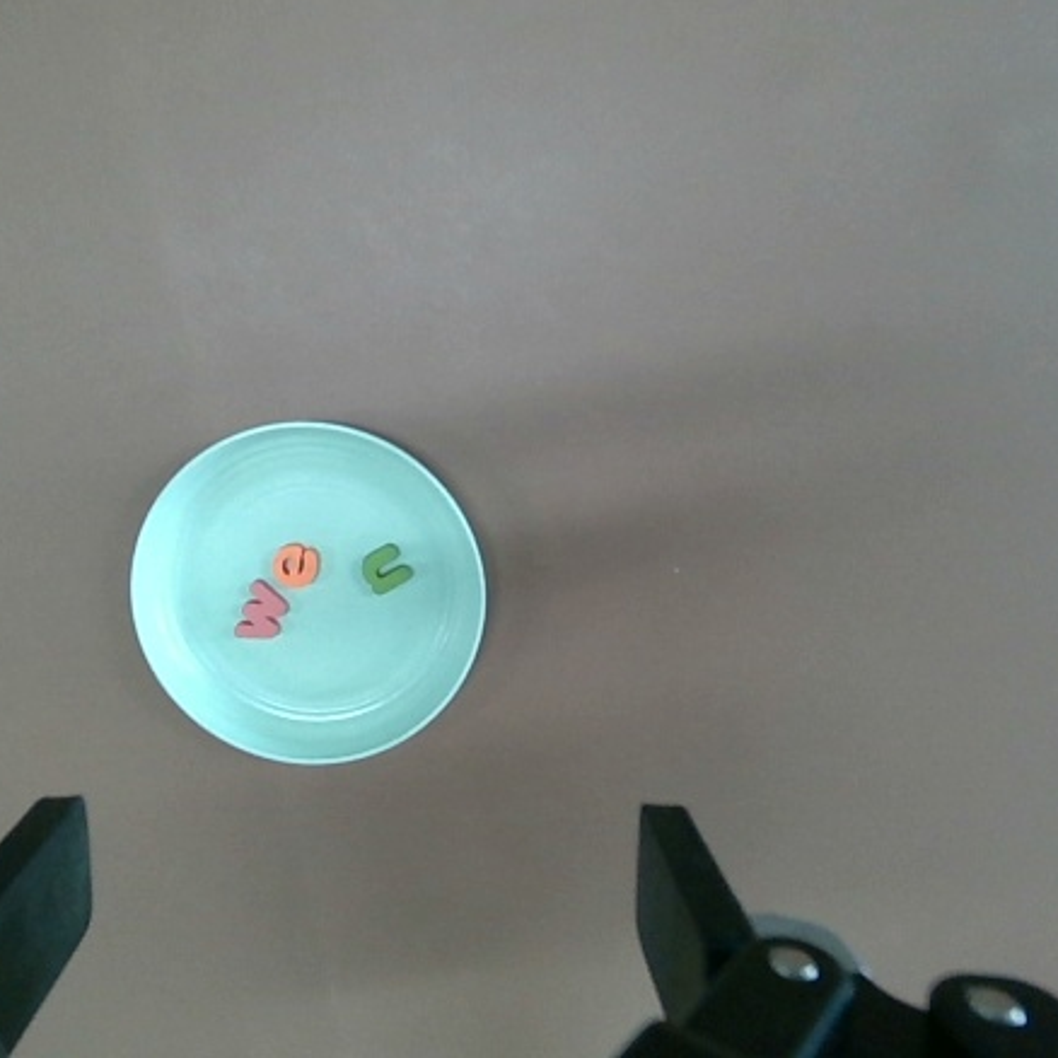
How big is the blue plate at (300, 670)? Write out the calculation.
Physical size ≈ 19.8 cm
Opposite edges: (131, 593), (484, 593)
Size in the image = 484 - 131 = 353 px
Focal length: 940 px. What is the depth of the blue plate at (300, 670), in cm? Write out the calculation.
Distance from the camera = focal length · physical size / size in the image = 940 · 19.8 / 353 = 52.7 cm
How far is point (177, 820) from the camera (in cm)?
57.7
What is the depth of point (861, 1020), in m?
0.10
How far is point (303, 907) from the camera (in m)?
0.58
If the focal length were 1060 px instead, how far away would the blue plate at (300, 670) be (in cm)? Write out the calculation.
Distance from the camera = focal length · physical size / size in the image = 1060 · 19.8 / 353 = 59.5 cm
